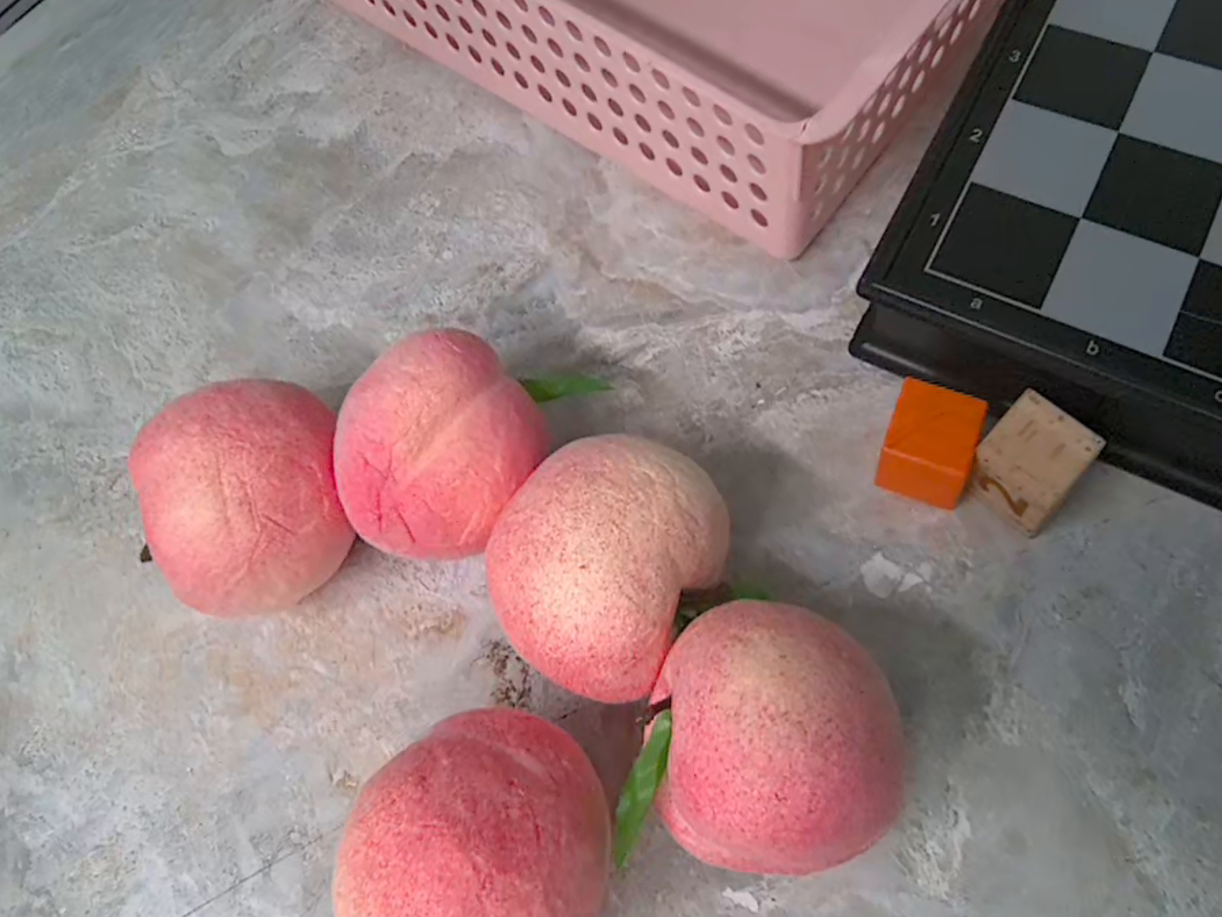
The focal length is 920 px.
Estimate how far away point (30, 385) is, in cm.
41.6
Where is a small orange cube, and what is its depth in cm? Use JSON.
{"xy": [931, 437], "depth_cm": 31.1}
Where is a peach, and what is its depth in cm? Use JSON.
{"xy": [468, 891], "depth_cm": 23.0}
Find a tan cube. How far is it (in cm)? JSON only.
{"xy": [1040, 449], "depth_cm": 30.3}
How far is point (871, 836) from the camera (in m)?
0.255
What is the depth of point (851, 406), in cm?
35.0
